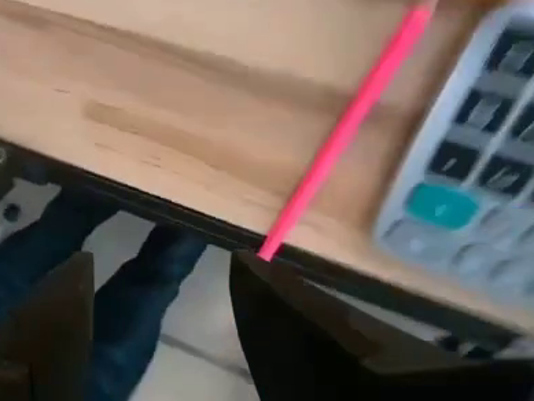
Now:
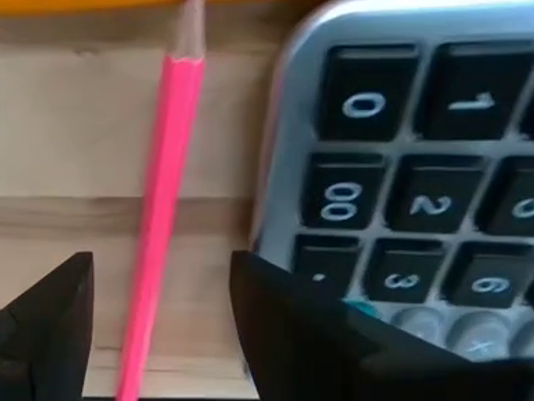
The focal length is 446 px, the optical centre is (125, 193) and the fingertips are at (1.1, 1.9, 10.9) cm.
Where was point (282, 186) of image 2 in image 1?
[445, 104]
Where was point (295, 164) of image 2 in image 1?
[459, 91]
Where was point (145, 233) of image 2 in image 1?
[345, 119]
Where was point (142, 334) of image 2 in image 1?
[311, 187]
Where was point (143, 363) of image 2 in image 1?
[301, 210]
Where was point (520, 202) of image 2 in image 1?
out of view
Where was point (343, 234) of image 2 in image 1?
[475, 139]
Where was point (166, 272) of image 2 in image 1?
[348, 146]
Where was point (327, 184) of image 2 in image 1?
[475, 106]
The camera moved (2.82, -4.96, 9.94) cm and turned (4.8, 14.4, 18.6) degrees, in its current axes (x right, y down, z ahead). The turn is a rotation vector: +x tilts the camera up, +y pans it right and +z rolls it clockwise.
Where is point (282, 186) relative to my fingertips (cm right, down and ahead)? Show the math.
Same point in image 1: (445, 104)
Lens distortion: small
Corrected for the turn = (445, 104) rotated by (-4.8, -14.4, -18.6) degrees = (264, 83)
Parallax in y = 83 - 186 = -103 px
Pixels from centre = 83 - 193 = -110 px
Depth = (focal length · move down - pixels from centre · move ahead) / parallax = (446 · (-4.96) - (-110) · 9.94) / (-103) = (-2212.16 - (-1093.4)) / (-103) = -1118.76 / (-103) = 10.9 cm
Right of the camera = (x - centre x) · depth / focal length = (282 - 125) · 10.9 / 446 = 3.8 cm
Down from the camera = (y - centre y) · depth / focal length = (186 - 193) · 10.9 / 446 = -0.2 cm
From the fingertips = (right, down, depth) - fingertips = (3.8, -0.2, 10.9) - (1.1, 1.9, 10.9) = (2.7, -2.1, 0.0) cm
Between the fingers? no
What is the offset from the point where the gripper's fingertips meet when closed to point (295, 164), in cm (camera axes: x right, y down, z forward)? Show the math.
Same point in image 1: (459, 91)
Lens distortion: small
Corrected for the turn = (459, 91) rotated by (-4.8, -14.4, -18.6) degrees = (271, 70)
Parallax in y = 70 - 164 = -94 px
Pixels from centre = 70 - 193 = -123 px
Depth = (focal length · move down - pixels from centre · move ahead) / parallax = (446 · (-4.96) - (-123) · 9.94) / (-94) = (-2212.16 - (-1222.62)) / (-94) = -989.54 / (-94) = 10.5 cm
Right of the camera = (x - centre x) · depth / focal length = (295 - 125) · 10.5 / 446 = 4.0 cm
Down from the camera = (y - centre y) · depth / focal length = (164 - 193) · 10.5 / 446 = -0.7 cm
From the fingertips = (right, down, depth) - fingertips = (4.0, -0.7, 10.5) - (1.1, 1.9, 10.9) = (2.9, -2.6, -0.4) cm
Between the fingers? no
